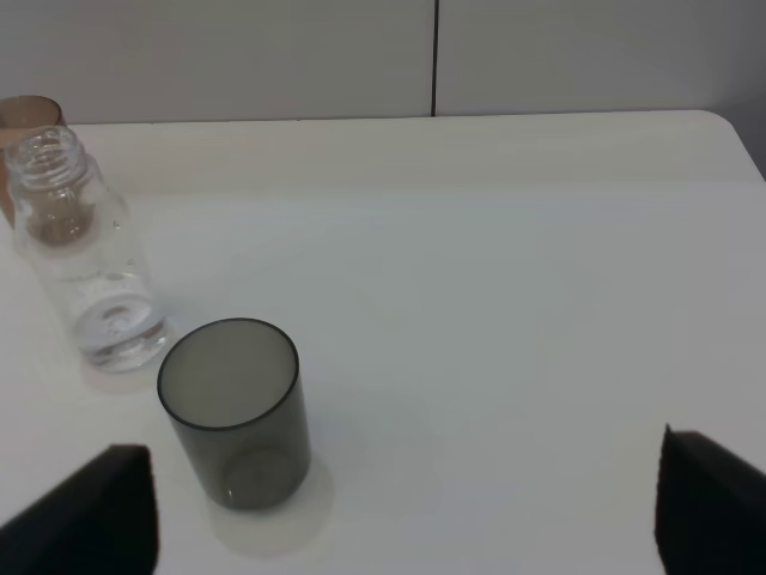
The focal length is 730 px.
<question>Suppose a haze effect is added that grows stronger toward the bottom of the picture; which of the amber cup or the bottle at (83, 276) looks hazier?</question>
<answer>the bottle</answer>
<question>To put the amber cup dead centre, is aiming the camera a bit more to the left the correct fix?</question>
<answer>yes</answer>
